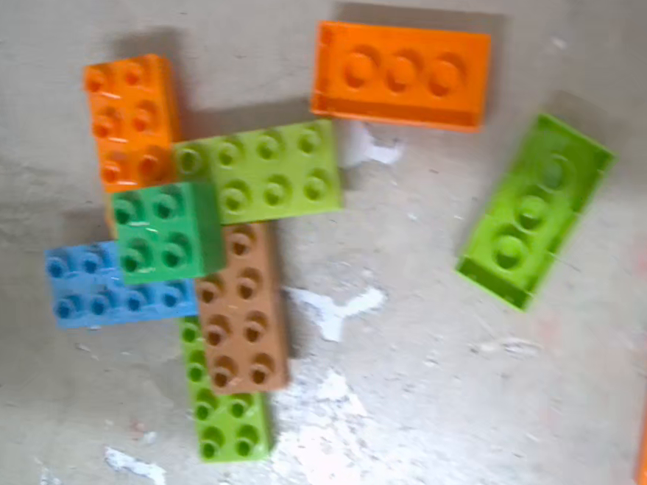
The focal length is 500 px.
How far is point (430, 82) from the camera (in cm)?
18.4
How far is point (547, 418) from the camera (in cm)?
20.7
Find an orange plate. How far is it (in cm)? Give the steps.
Pixel: (389, 74)
Edges: (317, 65), (486, 84)
Size in the image = √((486 − 317)² + (84 − 65)²) = 170 px
Actual size ≈ 6.4 cm
Distance from the camera = focal length × actual size ÷ size in the image = 500 × 6.4 ÷ 170 = 18.8 cm
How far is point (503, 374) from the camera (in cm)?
20.8
